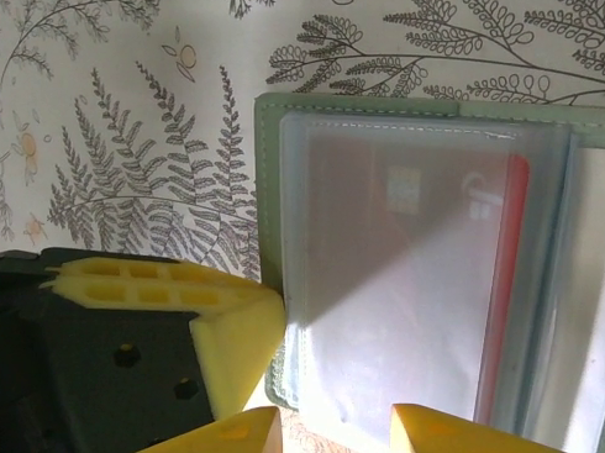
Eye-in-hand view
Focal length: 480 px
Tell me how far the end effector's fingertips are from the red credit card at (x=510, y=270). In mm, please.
Roughly 50 millimeters.
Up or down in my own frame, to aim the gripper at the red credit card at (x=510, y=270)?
Up.
